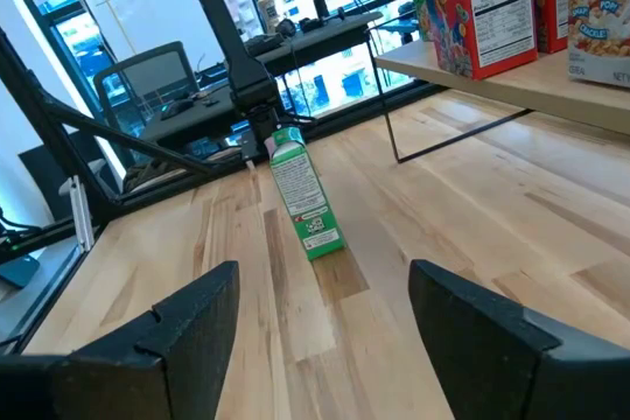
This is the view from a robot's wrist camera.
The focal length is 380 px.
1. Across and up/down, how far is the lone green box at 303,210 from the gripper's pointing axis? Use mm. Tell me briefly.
Move the gripper 1 millimeter left and 76 millimeters down.
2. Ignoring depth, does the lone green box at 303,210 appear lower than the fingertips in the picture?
No.
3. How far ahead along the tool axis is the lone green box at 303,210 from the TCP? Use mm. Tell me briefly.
I'd say 255 millimeters.
